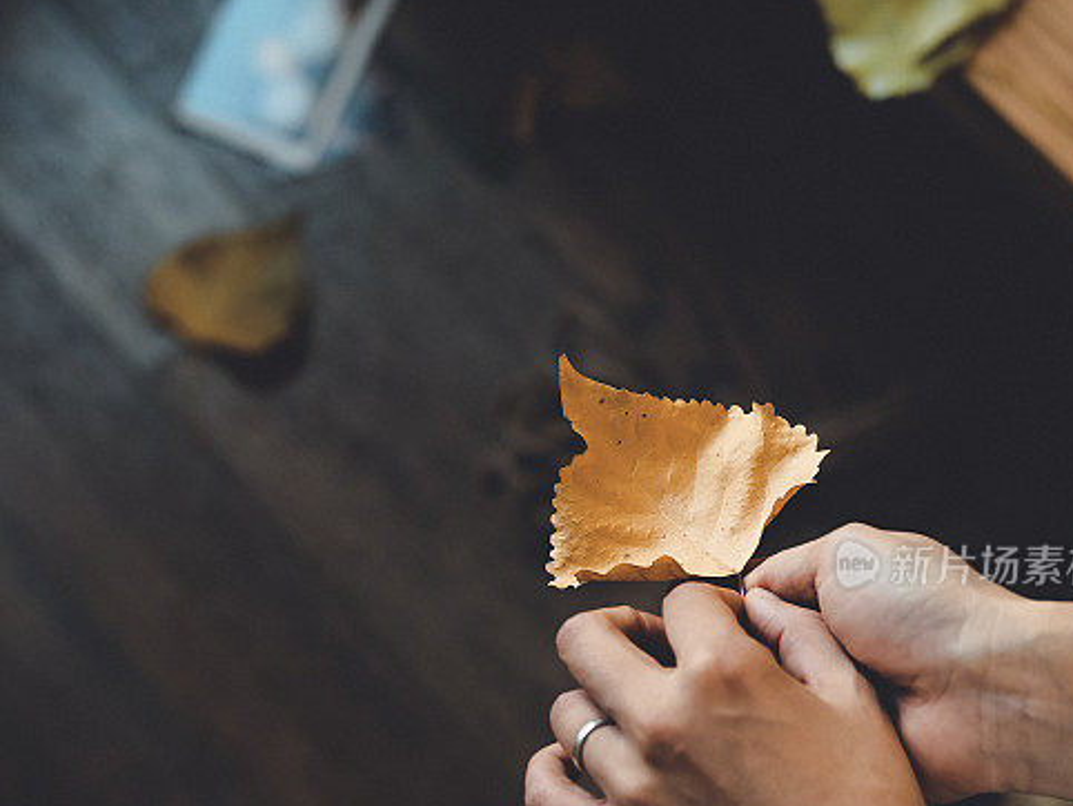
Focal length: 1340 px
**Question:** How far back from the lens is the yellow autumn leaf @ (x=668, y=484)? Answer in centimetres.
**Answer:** It's 46.7 centimetres away.

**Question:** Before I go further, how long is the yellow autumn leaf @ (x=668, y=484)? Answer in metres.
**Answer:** Probably 0.095 metres.

